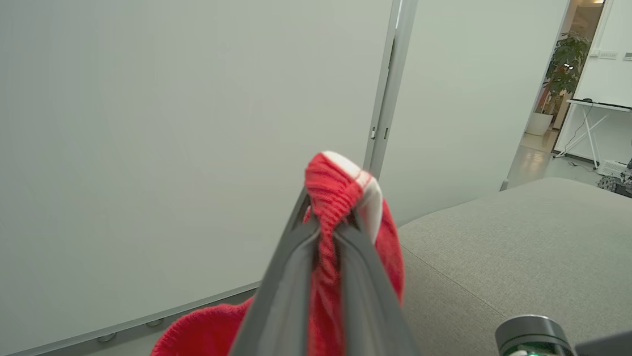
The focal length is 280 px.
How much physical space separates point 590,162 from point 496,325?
11.736ft

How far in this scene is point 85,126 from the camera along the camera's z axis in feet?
1.383

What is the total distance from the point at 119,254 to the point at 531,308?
2.314ft

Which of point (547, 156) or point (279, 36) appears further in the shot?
point (547, 156)

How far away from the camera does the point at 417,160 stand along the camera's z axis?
0.927 m

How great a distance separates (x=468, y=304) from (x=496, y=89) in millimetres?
910

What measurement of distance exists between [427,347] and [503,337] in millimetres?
342

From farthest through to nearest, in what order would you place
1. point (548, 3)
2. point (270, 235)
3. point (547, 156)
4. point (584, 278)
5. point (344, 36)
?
1. point (547, 156)
2. point (548, 3)
3. point (270, 235)
4. point (344, 36)
5. point (584, 278)

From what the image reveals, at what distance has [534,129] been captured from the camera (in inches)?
151.03

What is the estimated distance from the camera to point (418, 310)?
0.481 metres

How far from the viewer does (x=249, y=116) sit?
0.564 metres

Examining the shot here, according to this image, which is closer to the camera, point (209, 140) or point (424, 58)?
point (209, 140)

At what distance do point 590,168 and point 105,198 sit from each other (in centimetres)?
394.8

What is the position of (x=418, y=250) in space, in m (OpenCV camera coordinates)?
(0.196, 0.137, 0.528)

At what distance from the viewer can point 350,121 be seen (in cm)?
71.4

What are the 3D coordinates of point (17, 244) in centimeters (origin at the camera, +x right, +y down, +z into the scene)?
(-48.4, 10.8, 42.6)

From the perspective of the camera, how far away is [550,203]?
0.734m

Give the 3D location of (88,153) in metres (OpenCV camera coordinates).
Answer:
(-0.368, -0.039, 0.437)

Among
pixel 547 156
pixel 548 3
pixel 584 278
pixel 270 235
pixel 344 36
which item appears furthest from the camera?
pixel 547 156

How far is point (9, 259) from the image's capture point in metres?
0.426

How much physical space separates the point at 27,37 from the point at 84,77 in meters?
0.077

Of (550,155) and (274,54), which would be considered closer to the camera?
(274,54)

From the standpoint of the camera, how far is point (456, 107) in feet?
3.055
